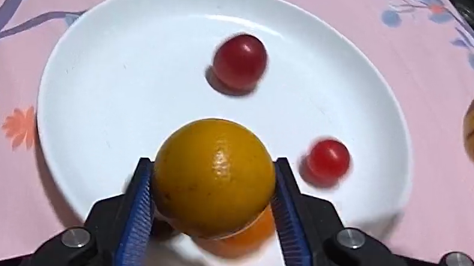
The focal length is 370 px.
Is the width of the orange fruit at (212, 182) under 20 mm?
No.

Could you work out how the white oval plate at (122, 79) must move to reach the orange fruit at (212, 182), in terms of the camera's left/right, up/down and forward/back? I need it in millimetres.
right: 64, down: 27, back: 162

